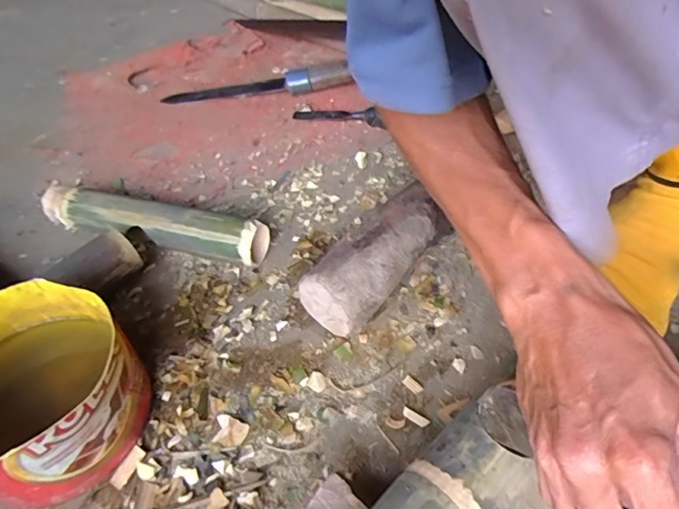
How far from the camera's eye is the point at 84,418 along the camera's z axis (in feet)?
1.047

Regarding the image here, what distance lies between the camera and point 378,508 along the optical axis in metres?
0.280

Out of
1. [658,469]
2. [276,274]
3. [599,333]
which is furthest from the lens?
[276,274]

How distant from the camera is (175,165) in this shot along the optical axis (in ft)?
2.079

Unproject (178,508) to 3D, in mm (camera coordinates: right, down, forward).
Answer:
(-120, 188, 349)

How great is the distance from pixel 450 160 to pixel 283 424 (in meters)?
0.256

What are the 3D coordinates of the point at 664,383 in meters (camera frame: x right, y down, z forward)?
(0.133, 0.052, 0.193)

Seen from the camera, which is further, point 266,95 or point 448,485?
point 266,95

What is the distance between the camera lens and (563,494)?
0.704 ft

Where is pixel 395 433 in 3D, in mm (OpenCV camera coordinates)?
(46, 147, 387)

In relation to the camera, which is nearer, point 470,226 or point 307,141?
point 470,226

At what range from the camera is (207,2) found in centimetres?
96.2

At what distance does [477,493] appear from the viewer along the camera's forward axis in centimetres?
27.7

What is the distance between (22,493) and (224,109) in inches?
21.94

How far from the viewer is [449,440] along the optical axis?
1.001ft

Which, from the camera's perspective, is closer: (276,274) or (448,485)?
(448,485)

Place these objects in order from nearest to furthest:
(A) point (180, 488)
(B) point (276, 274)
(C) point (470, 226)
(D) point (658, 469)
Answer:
(D) point (658, 469)
(C) point (470, 226)
(A) point (180, 488)
(B) point (276, 274)

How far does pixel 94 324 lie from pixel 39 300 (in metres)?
0.048

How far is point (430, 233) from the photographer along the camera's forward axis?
47.0cm

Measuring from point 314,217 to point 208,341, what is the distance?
19.6 centimetres

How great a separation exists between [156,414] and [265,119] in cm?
44.7

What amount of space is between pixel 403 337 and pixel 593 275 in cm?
23.9

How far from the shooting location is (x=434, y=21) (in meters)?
0.237
